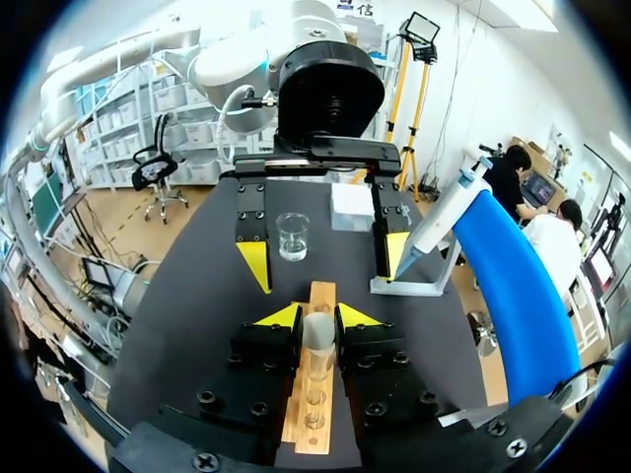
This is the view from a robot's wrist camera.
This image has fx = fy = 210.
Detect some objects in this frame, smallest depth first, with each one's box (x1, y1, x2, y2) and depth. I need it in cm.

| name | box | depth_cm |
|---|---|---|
| glass beaker | [276, 213, 310, 262] | 41.5 |
| white storage bin | [331, 183, 375, 232] | 48.8 |
| white storage bin | [155, 85, 186, 111] | 128.3 |
| black office chair | [132, 114, 188, 225] | 134.4 |
| white storage bin | [184, 84, 207, 104] | 135.0 |
| white storage bin | [163, 124, 186, 151] | 157.6 |
| white storage bin | [183, 122, 213, 145] | 158.3 |
| yellow tripod | [398, 62, 430, 202] | 175.7 |
| white storage bin | [188, 158, 221, 184] | 180.5 |
| yellow tripod | [351, 42, 411, 184] | 182.0 |
| white storage bin | [171, 159, 190, 183] | 187.5 |

